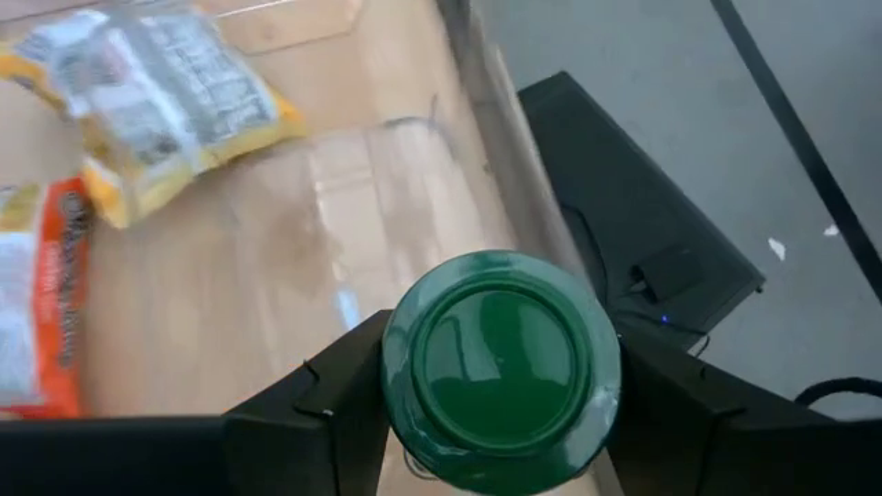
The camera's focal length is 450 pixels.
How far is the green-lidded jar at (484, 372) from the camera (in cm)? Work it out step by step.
Real span: about 4.3 cm
Opposite edges: (382, 372), (620, 372)
Span in pixels = 620 - 382 = 238 px
Distance from the camera = focal length * real span / span in pixels = 450 * 4.3 / 238 = 8.1 cm
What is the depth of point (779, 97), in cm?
138.6
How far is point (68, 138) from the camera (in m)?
0.28
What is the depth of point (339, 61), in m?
0.31
